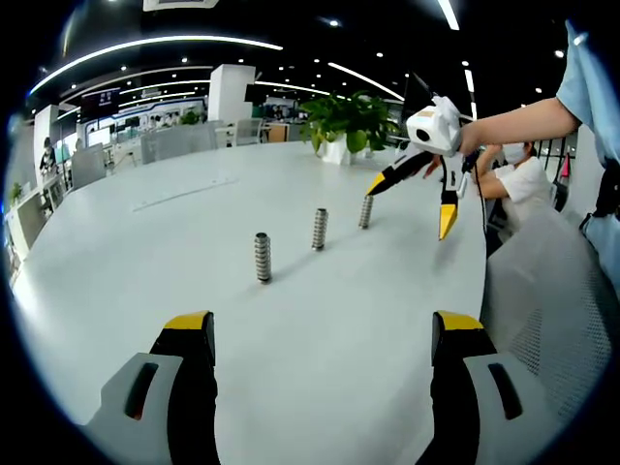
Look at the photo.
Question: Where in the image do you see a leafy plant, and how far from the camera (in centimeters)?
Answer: (x=354, y=115), 61.6 cm

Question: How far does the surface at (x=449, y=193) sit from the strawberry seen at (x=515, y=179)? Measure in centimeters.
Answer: can't see any strawberry

